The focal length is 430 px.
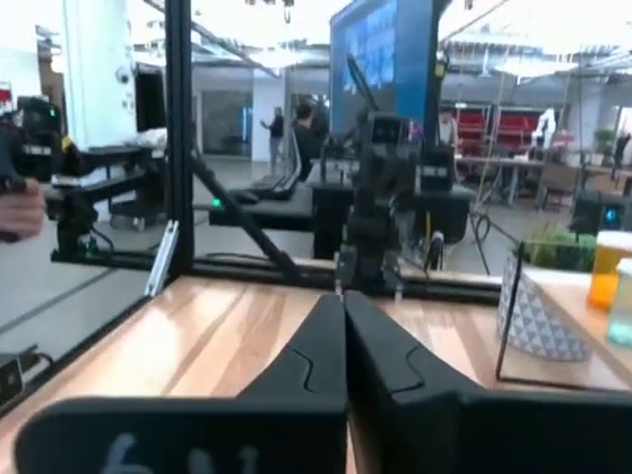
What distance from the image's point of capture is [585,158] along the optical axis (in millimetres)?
4804

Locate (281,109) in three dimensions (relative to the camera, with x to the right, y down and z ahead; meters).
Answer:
(-0.368, -1.325, 4.444)

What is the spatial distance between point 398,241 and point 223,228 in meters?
0.604

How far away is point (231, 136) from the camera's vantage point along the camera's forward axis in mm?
4550

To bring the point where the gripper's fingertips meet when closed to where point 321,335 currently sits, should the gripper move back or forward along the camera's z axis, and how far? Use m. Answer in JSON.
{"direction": "back", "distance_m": 0.029}

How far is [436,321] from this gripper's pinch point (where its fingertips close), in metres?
0.627

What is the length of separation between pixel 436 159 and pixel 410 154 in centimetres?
5.6

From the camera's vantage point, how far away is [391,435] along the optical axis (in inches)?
2.61

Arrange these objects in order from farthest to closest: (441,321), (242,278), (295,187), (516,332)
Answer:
1. (295,187)
2. (242,278)
3. (441,321)
4. (516,332)

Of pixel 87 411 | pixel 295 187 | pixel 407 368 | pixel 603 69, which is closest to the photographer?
pixel 87 411

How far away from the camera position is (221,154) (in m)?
4.603

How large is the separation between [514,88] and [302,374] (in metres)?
5.541

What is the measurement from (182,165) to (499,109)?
16.196 feet

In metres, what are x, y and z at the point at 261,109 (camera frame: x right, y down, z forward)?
(-0.584, -1.350, 4.518)

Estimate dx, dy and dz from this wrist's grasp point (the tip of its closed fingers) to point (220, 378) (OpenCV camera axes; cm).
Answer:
(-11.9, 14.9, 39.1)

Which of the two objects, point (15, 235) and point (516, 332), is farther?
point (516, 332)

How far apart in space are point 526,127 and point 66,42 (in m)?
4.885

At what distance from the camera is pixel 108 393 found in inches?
18.02

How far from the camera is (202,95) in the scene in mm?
4455

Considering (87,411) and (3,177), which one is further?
(3,177)

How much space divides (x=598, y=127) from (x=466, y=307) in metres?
5.018

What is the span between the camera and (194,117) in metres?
0.769

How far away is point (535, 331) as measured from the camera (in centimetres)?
59.7

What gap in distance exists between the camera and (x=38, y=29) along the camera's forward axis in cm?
424.3

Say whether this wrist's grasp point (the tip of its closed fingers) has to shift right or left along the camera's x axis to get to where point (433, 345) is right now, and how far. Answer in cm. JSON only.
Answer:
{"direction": "right", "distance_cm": 16.2}

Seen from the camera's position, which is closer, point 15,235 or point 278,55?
point 15,235

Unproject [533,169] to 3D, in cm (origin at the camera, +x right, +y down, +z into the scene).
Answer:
(248.5, -77.5, 496.7)
